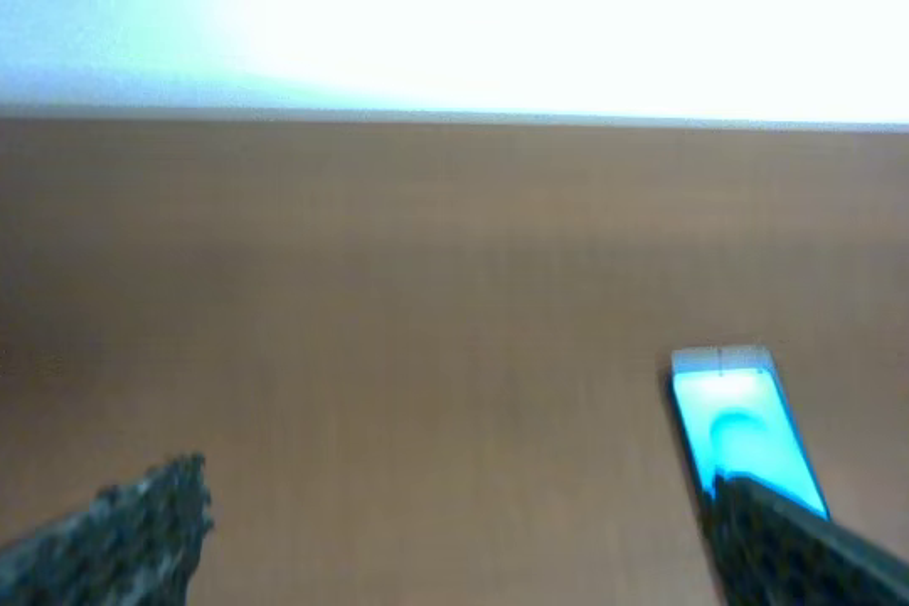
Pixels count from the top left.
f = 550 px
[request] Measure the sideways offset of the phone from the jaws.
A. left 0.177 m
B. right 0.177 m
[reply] B
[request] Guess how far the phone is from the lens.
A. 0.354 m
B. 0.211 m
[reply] A
